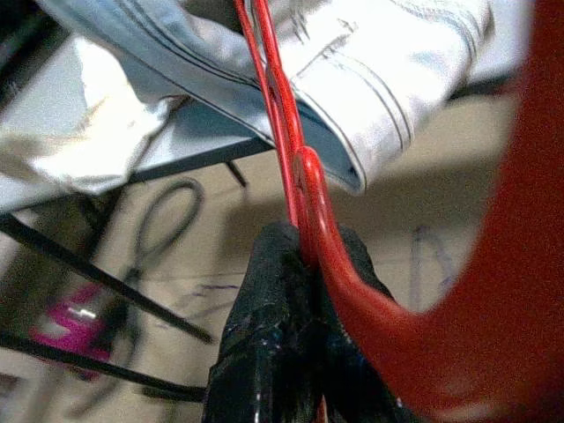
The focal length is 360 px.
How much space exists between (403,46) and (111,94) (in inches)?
13.37

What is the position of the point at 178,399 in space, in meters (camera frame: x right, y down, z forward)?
(-0.270, 0.493, 0.905)

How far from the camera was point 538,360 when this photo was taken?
0.171 ft

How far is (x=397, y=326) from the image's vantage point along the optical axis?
7.0cm

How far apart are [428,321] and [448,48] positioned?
0.214m

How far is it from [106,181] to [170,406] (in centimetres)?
79.6

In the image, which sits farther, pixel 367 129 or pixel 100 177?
pixel 100 177

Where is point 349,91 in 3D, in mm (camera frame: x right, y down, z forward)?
(41, -72, 216)

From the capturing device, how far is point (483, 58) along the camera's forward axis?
22.1 centimetres

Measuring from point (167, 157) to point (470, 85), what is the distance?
0.781ft

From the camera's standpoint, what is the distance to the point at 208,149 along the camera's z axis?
0.287 meters

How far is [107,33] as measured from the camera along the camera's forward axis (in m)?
0.206

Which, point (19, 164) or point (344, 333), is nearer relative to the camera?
point (344, 333)

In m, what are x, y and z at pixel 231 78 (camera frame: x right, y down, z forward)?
(-0.033, -0.084, 0.227)

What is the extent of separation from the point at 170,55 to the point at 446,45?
0.174m

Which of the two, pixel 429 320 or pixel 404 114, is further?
pixel 404 114

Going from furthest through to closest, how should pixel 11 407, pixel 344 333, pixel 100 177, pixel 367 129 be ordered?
pixel 11 407 > pixel 100 177 > pixel 367 129 > pixel 344 333

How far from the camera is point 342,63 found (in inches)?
8.92

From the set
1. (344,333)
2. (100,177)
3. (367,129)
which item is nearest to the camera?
(344,333)

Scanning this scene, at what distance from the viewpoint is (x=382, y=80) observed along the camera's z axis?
219 mm

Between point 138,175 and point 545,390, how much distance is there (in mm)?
326

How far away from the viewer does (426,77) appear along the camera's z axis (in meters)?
0.219

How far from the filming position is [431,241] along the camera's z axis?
0.849 m
